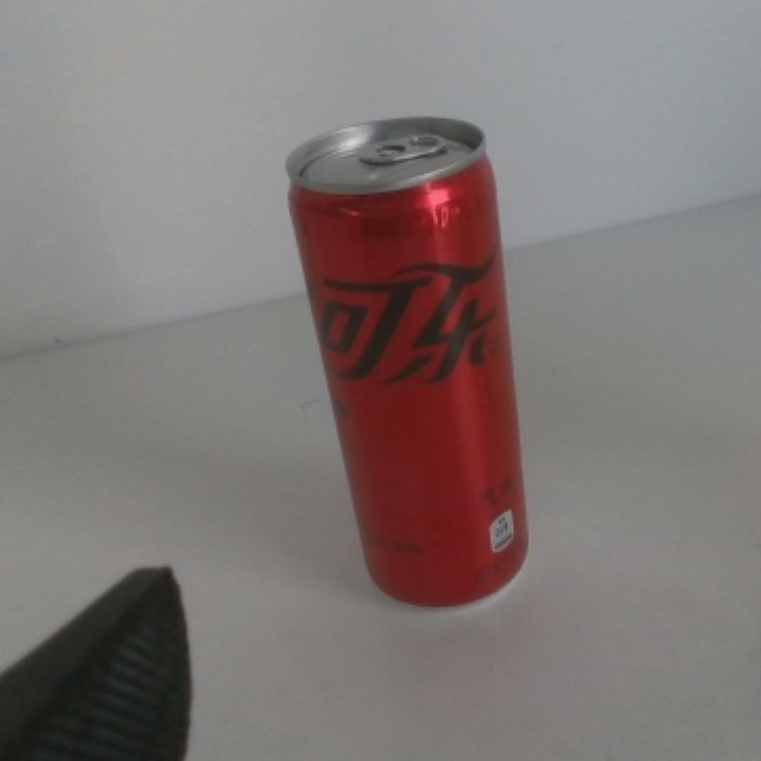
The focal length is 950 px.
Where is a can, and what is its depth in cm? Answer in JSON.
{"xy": [421, 381], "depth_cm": 25.8}
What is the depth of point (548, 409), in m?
0.411
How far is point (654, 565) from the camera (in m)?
0.322
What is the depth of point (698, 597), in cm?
30.8
